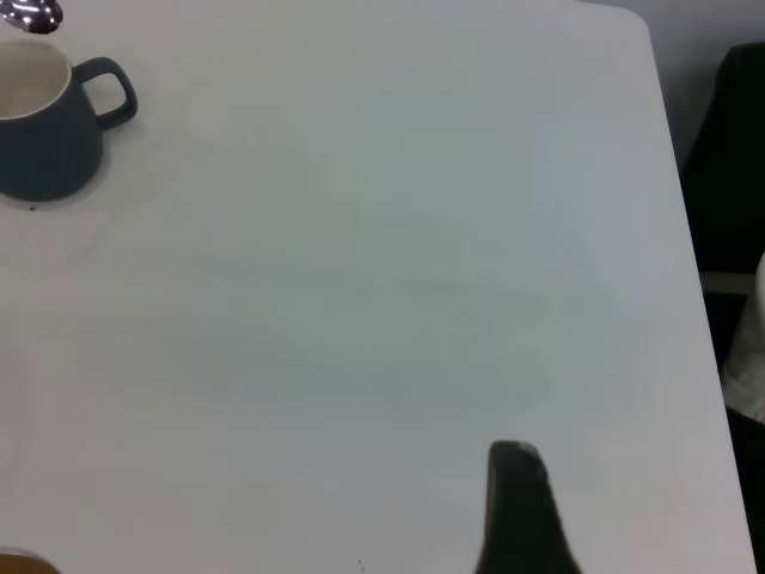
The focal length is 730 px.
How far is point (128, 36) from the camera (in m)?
0.633
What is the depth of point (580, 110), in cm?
64.0
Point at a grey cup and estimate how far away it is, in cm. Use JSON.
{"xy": [47, 150], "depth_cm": 50.2}
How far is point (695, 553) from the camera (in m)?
0.455
